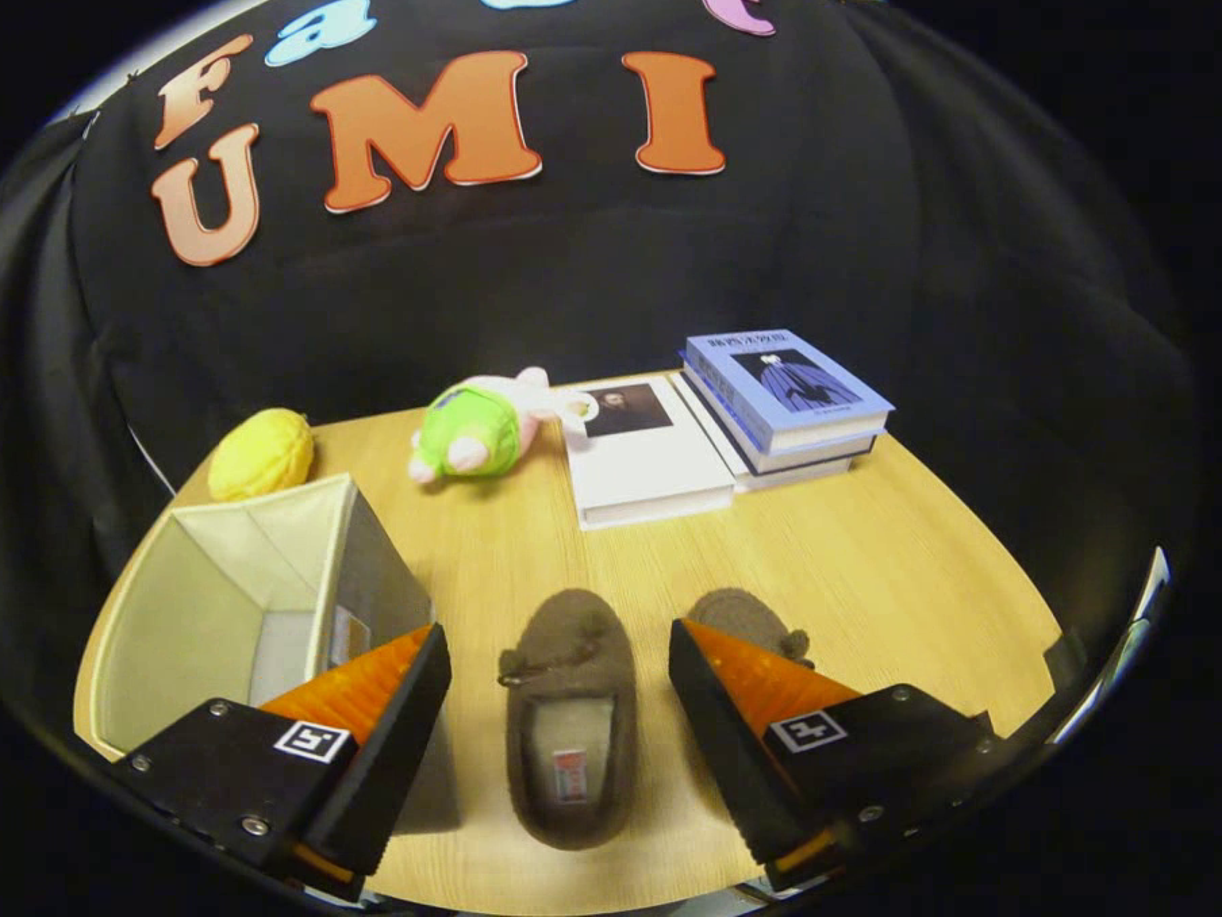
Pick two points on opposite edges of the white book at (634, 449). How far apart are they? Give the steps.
Real span ≈ 16.2 cm
Endpoints: (569, 460), (706, 438)
Span in the image = √((706 − 569)² + (460 − 438)²) = 139 px
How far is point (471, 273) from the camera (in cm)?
67.1
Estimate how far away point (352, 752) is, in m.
0.064
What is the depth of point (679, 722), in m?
0.246
